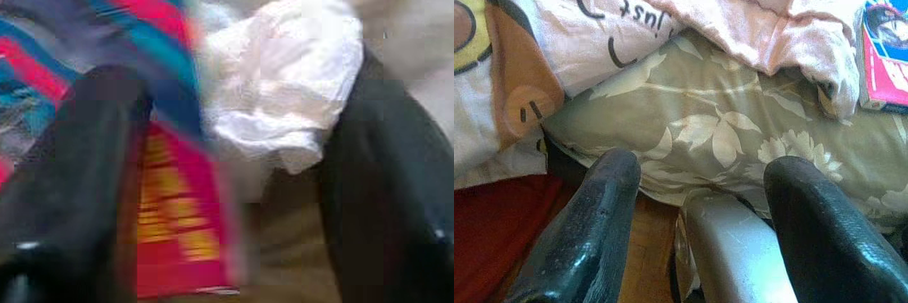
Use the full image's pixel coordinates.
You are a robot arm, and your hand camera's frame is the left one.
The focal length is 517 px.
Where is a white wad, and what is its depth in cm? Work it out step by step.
Location: (283, 78)
Opposite edges: (209, 123), (363, 57)
Size in the image = √((363 − 209)² + (123 − 57)²) = 168 px
Real size ≈ 2.8 cm
Distance from the camera = focal length × real size ÷ size in the image = 517 × 2.8 ÷ 168 = 8.6 cm
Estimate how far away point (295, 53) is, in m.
0.080
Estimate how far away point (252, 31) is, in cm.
8.9
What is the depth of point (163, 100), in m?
0.093
